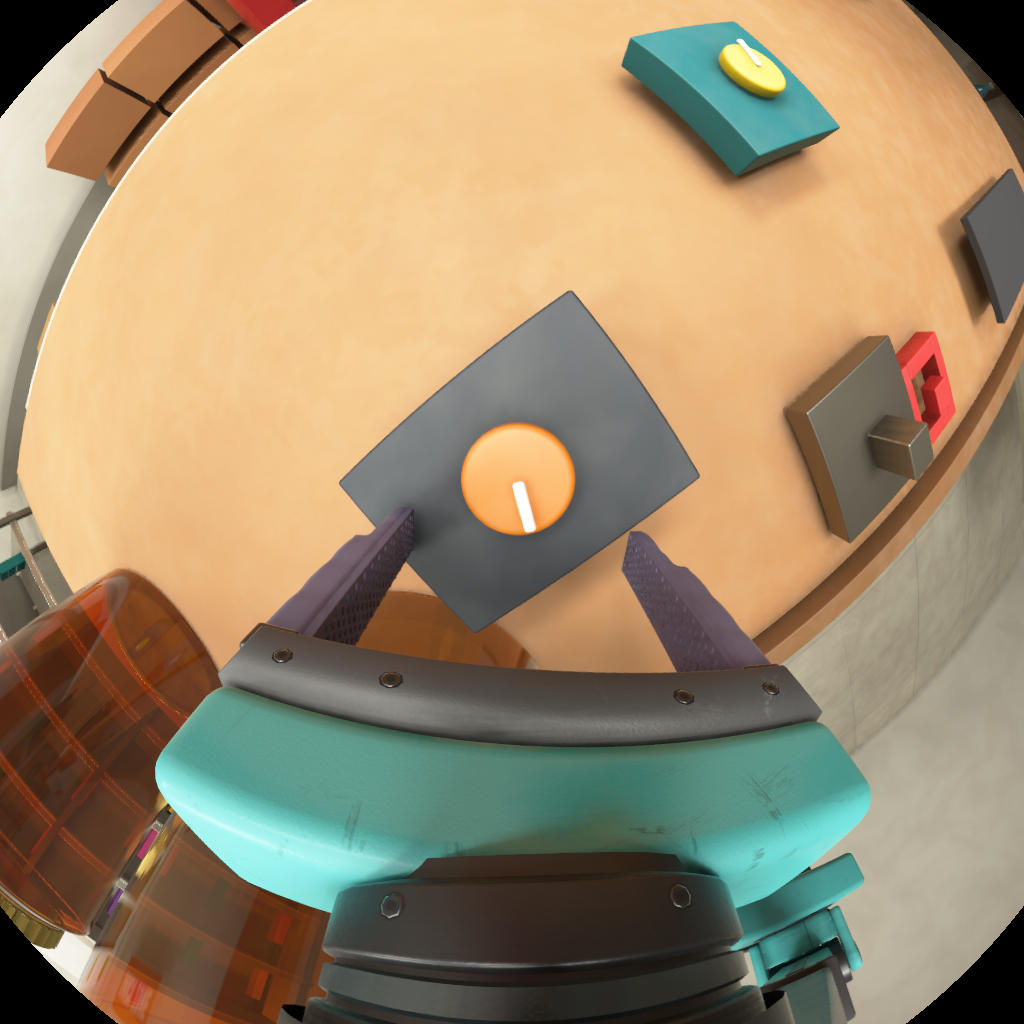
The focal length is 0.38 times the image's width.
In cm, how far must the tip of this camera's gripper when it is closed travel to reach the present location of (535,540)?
0.8

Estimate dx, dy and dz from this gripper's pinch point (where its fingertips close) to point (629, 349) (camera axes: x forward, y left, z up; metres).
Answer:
(0.049, -0.080, 0.133)

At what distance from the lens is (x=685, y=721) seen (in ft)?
0.20

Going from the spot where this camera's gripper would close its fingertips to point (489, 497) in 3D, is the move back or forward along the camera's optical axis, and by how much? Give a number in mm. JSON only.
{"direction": "back", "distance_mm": 19}

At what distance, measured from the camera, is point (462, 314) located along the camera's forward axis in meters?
0.25

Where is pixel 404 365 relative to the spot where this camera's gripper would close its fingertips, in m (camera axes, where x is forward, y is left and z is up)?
(0.057, 0.084, 0.123)

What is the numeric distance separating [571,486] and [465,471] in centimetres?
5.2

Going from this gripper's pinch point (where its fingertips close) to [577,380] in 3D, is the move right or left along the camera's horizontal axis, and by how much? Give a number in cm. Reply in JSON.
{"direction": "right", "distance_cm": 2.7}

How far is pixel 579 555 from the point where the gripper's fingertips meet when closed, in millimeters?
33

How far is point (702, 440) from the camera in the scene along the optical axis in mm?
275

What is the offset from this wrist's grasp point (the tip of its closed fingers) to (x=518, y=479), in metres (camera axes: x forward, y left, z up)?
(-0.022, 0.002, 0.031)

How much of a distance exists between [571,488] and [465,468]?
52mm

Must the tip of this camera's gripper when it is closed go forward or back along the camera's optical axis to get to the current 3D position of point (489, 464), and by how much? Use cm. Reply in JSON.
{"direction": "back", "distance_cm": 2.4}

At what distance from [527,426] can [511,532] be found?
5.3cm

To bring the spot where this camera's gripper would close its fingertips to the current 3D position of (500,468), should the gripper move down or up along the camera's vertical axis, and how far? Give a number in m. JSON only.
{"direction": "up", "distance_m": 0.036}

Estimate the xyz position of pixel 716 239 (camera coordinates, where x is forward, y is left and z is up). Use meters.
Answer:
(0.224, -0.161, 0.215)

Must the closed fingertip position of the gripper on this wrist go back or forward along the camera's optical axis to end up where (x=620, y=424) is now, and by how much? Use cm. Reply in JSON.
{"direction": "back", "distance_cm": 2.1}

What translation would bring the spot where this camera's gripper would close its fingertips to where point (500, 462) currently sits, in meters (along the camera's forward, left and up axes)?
(-0.024, 0.010, 0.039)

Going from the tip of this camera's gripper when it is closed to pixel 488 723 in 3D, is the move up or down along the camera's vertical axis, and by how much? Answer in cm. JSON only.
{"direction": "down", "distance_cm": 2.1}

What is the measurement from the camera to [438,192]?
221 millimetres
